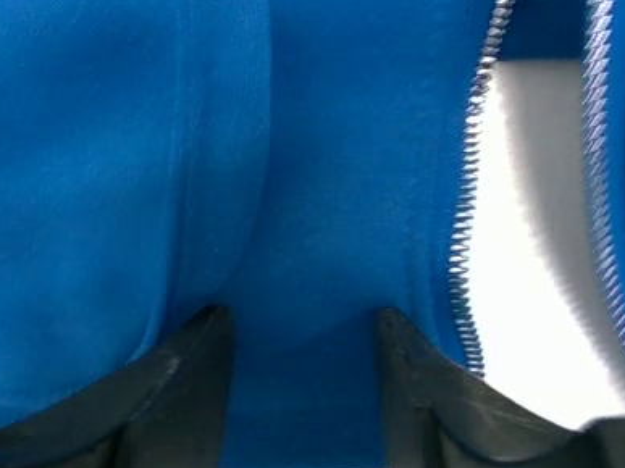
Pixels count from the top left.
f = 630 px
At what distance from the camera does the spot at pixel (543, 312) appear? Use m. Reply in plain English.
The distance between the lens and the spot at pixel (543, 312) is 0.149 metres.
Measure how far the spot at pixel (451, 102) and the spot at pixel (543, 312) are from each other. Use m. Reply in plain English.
The spot at pixel (543, 312) lies at a distance from the spot at pixel (451, 102) of about 0.055 metres.
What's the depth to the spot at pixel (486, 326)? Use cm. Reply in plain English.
Along the camera's viewing axis, the spot at pixel (486, 326) is 15.0 centimetres out.
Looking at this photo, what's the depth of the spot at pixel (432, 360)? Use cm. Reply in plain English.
Seen from the camera, the spot at pixel (432, 360) lies at a depth of 10.3 centimetres.
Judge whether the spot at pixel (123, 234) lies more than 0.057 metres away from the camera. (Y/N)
Y.
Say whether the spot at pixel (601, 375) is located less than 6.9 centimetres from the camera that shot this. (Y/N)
N.
